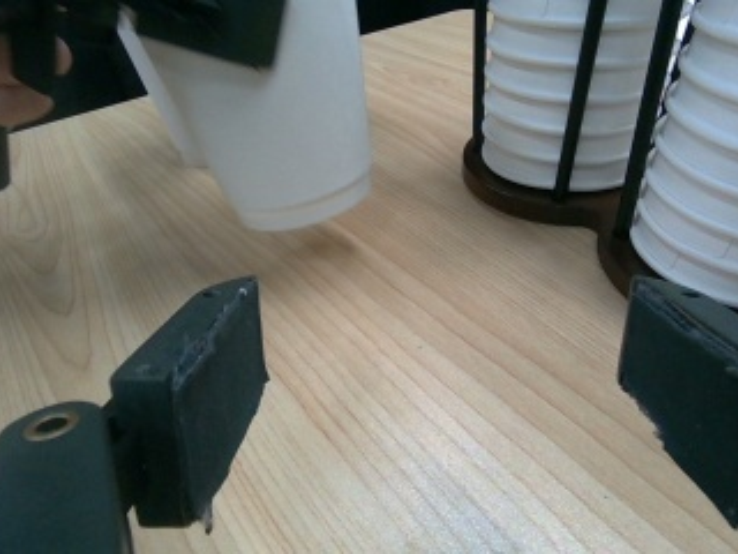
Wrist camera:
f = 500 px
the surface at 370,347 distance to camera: 0.19 metres
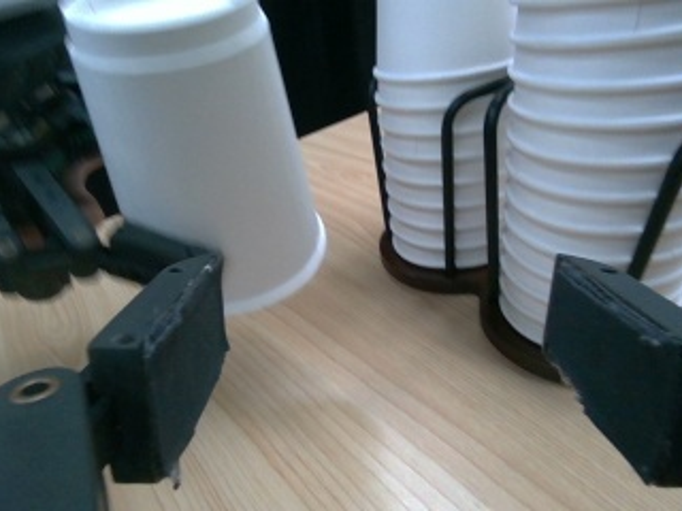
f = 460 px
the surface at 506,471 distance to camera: 0.20 metres
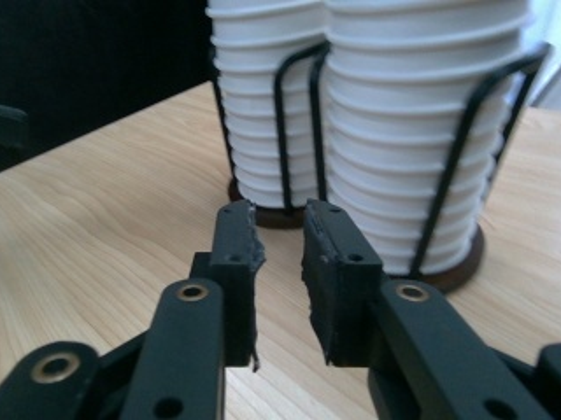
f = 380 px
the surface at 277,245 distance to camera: 0.28 metres
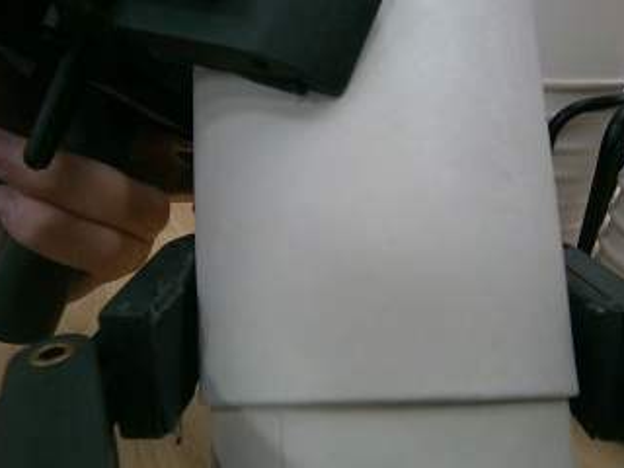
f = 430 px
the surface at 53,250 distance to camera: 0.12 metres
